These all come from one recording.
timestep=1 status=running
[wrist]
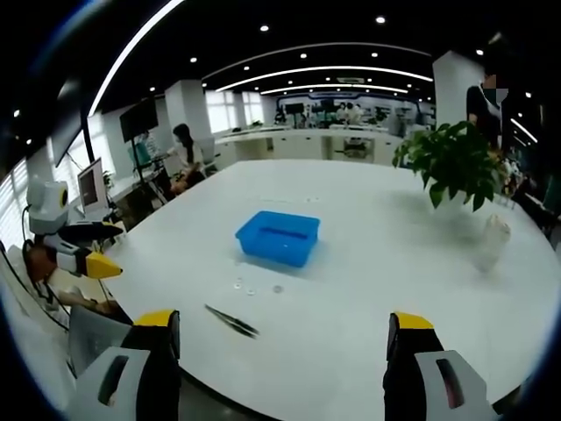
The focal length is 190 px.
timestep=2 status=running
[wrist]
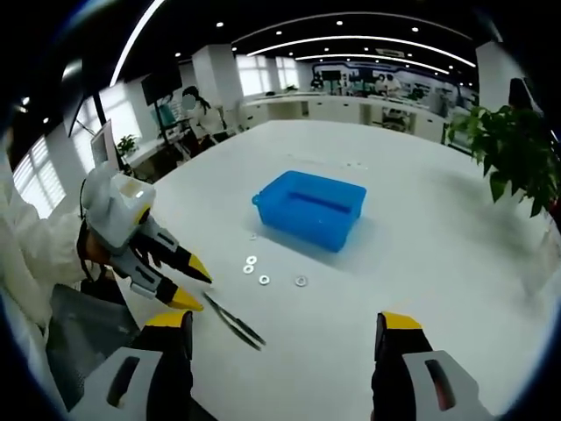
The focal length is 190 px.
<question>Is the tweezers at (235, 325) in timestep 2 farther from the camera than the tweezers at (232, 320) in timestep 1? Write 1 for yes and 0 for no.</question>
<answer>0</answer>
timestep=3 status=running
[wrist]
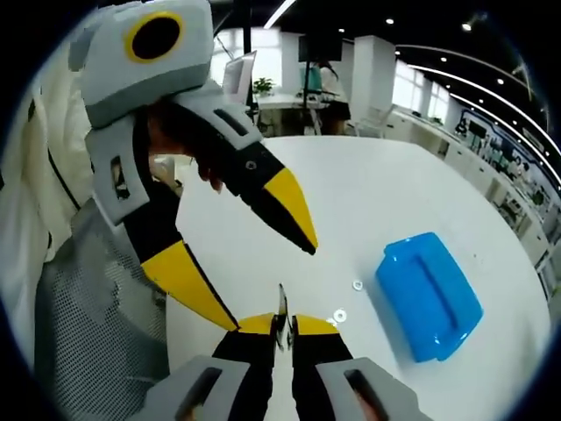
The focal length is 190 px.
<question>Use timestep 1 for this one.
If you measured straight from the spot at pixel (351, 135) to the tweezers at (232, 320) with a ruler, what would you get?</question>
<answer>roughly 8.9 feet</answer>
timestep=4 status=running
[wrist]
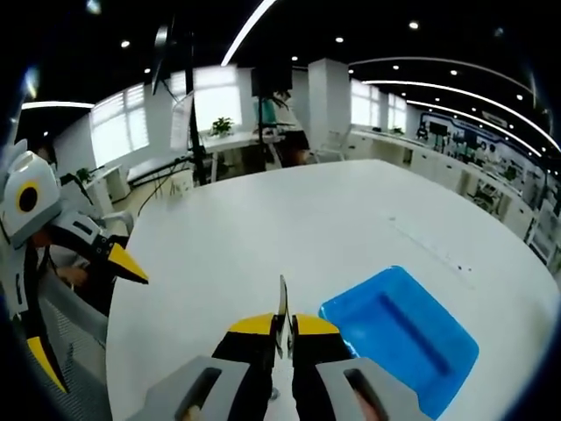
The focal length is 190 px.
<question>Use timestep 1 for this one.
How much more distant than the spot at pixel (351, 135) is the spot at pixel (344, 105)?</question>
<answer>roughly 5.9 feet</answer>
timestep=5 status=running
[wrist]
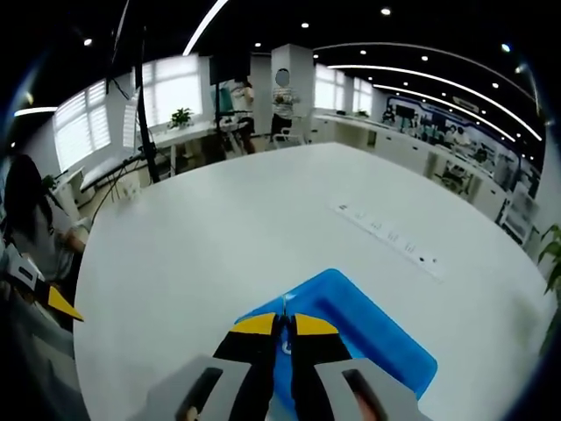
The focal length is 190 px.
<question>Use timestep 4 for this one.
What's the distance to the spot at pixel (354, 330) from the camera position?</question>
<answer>roughly 0.6 feet</answer>
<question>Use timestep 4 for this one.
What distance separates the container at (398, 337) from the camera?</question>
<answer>roughly 0.5 feet</answer>
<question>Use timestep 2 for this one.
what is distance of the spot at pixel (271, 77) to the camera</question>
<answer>roughly 14.2 feet</answer>
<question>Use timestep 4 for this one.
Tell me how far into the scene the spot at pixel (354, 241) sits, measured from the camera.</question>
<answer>roughly 1.1 feet</answer>
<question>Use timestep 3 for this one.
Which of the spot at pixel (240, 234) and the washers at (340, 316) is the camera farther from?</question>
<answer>the spot at pixel (240, 234)</answer>
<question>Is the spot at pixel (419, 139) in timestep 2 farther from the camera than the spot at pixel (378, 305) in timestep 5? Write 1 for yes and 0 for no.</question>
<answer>1</answer>
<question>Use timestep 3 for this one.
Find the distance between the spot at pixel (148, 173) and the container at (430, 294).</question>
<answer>roughly 1.1 feet</answer>
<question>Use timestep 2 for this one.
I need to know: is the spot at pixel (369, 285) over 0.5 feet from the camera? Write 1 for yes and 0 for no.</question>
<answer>1</answer>
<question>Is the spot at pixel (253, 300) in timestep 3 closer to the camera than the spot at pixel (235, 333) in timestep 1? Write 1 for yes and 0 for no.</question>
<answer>1</answer>
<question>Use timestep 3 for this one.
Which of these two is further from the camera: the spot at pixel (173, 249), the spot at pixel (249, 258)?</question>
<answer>the spot at pixel (249, 258)</answer>
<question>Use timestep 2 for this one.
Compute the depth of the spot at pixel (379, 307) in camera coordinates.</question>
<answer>roughly 0.6 feet</answer>
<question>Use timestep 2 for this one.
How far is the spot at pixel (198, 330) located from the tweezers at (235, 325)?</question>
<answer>roughly 0.2 feet</answer>
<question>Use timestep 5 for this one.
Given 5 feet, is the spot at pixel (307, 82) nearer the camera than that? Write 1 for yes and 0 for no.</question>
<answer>0</answer>
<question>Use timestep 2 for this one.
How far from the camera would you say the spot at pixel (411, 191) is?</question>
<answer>roughly 1.2 feet</answer>
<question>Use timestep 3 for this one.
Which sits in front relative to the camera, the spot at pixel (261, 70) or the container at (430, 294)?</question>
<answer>the container at (430, 294)</answer>
